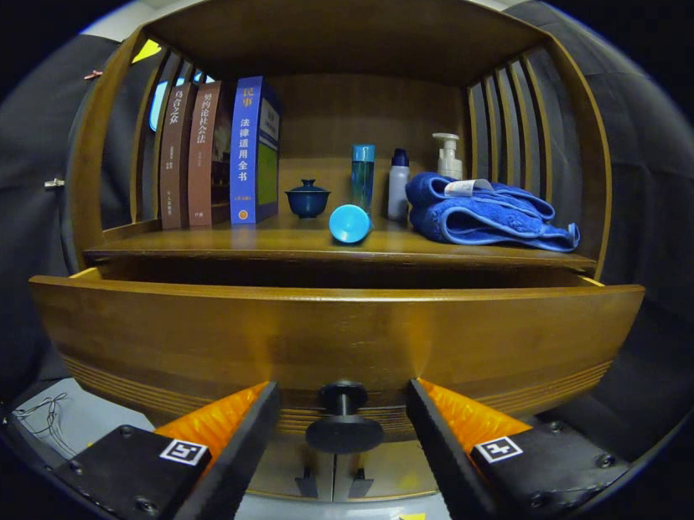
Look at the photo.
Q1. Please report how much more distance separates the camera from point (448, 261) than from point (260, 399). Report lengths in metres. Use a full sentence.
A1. From the camera, point (448, 261) is more distant than point (260, 399) by 0.079 metres.

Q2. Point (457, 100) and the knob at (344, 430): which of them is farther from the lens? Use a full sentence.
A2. Between point (457, 100) and the knob at (344, 430), the more distant from the lens is point (457, 100).

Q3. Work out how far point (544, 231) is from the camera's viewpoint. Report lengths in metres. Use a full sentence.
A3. Point (544, 231) has a depth from the camera of 0.227 metres.

